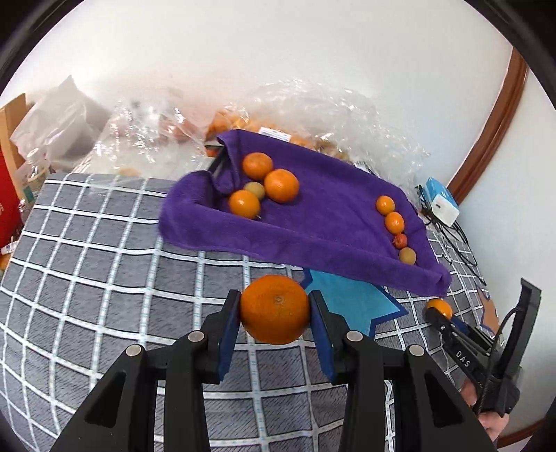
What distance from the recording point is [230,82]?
347mm

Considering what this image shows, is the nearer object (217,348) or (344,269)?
(217,348)

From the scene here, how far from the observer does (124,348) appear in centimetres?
11.6

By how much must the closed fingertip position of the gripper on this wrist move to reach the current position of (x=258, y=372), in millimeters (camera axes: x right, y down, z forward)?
(-12, 63, 9)

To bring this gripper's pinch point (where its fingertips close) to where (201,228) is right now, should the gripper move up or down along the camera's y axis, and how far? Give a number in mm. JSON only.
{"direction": "up", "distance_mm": 46}

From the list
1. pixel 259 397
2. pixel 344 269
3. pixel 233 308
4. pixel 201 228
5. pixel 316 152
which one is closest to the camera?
pixel 233 308

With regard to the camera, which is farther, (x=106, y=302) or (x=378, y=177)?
(x=378, y=177)

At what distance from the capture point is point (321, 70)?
33.2 cm

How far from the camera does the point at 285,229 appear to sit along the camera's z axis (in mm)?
190

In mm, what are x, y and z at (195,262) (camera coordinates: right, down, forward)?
(-72, 19, 185)

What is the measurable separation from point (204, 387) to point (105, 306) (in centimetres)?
10.3

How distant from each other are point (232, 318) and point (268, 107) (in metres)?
0.38

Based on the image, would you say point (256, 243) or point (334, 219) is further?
point (334, 219)

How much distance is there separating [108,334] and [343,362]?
0.17 m

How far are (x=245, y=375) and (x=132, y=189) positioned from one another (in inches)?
8.88

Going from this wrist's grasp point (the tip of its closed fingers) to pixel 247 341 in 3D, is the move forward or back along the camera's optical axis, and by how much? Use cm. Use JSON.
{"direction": "forward", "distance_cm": 2.4}

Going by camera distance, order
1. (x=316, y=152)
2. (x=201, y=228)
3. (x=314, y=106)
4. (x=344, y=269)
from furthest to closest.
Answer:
(x=314, y=106) > (x=316, y=152) > (x=344, y=269) > (x=201, y=228)

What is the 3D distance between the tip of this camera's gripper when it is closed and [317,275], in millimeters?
95

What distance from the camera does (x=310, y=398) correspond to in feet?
0.43

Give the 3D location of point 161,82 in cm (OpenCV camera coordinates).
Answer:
(-24.6, -34.3, 31.8)

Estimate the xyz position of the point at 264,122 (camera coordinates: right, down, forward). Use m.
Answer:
(-0.019, -0.217, 0.349)

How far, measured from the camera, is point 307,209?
0.890 ft

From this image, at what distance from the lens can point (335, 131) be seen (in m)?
0.38

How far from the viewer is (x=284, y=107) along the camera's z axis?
349 mm

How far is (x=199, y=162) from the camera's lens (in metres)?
0.23

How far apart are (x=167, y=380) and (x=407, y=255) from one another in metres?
0.29
